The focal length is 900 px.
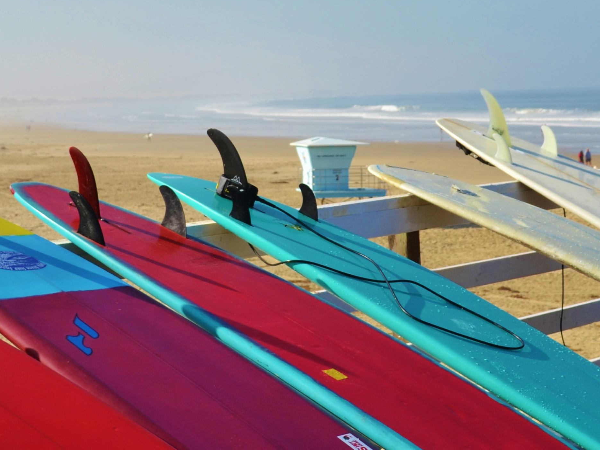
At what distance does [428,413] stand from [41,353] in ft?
2.93

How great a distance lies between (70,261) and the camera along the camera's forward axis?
7.89 ft

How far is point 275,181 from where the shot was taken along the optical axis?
653 inches

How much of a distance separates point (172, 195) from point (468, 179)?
556 inches

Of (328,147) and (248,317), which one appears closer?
(248,317)

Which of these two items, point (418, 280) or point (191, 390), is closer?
point (191, 390)

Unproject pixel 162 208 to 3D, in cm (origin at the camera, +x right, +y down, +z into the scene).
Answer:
(-178, -21, 1170)

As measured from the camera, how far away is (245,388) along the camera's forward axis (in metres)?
2.04

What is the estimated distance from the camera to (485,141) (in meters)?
3.85

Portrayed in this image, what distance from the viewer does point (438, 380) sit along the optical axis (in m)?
2.24

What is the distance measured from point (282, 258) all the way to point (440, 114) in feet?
174

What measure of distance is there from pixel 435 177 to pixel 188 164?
62.6 ft

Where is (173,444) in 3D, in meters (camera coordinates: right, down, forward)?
(-0.25, 0.44, 1.79)

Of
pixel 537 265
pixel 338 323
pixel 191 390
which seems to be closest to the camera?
pixel 191 390

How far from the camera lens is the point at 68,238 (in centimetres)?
256

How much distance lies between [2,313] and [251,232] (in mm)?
754

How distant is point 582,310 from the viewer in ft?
10.3

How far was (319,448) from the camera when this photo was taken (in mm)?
1892

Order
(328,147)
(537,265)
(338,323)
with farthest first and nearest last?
1. (328,147)
2. (537,265)
3. (338,323)

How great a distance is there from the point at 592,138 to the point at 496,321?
28.0 meters

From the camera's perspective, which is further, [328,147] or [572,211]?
[328,147]

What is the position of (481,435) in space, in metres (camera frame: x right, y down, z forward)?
(0.42, 0.49, 2.06)

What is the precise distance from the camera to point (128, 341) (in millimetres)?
2093
